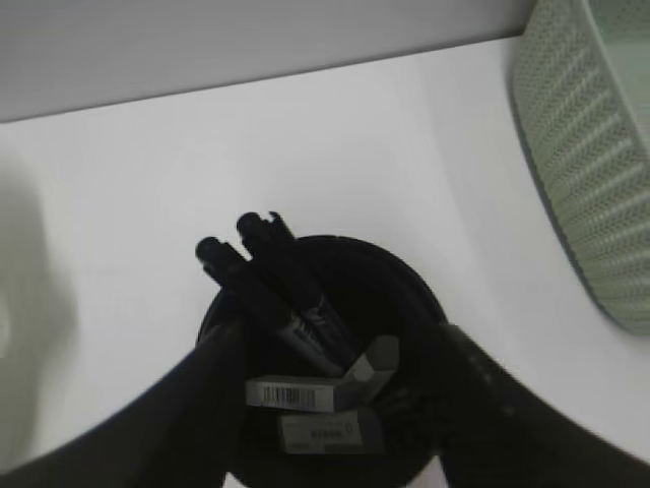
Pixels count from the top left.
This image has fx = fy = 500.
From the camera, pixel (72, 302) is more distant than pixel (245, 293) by 0.089 m.
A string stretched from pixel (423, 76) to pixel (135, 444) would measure 0.273 m.
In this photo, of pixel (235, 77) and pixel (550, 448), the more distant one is pixel (235, 77).
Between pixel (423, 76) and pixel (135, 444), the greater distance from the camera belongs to pixel (423, 76).
